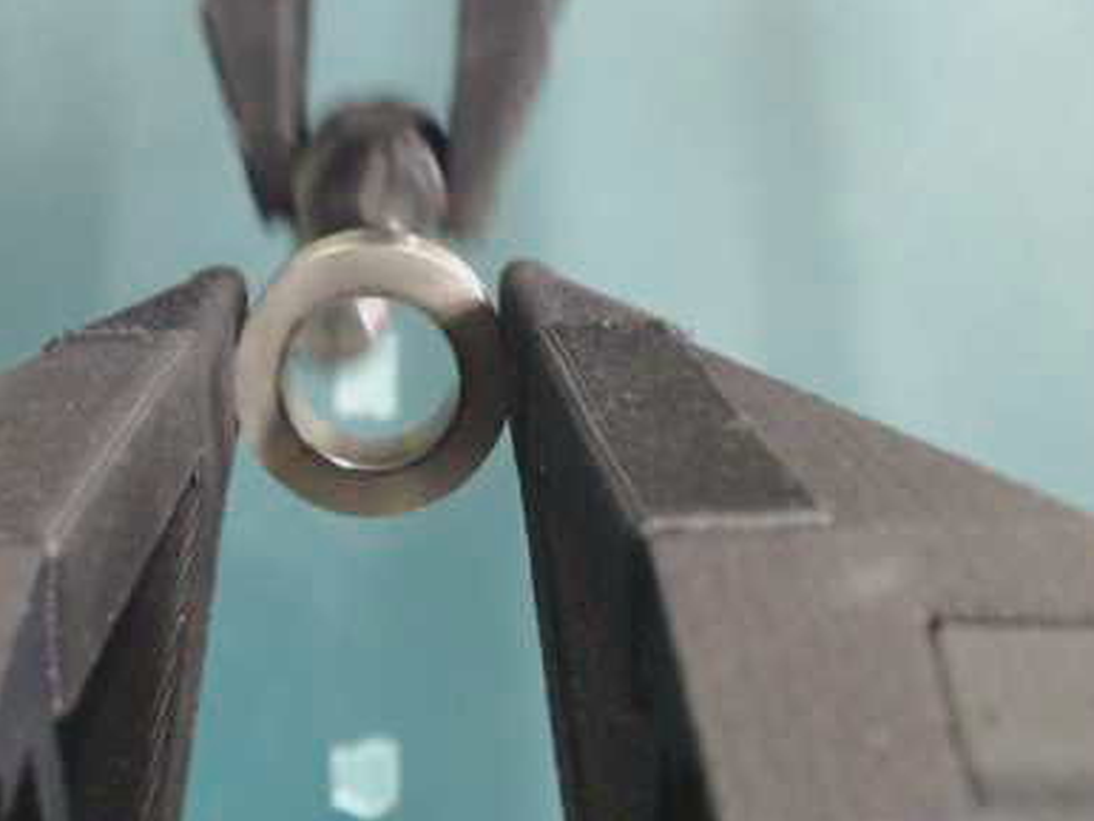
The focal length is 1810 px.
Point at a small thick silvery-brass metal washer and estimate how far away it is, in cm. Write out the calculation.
Position in the image: (350, 472)
Endpoints: (237, 373), (507, 373)
Size in the image = 507 - 237 = 270 px
True size ≈ 2.2 cm
Distance from the camera = focal length · true size / size in the image = 1810 · 2.2 / 270 = 14.7 cm
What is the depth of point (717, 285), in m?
0.365
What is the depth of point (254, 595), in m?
0.329
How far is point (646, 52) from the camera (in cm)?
40.0
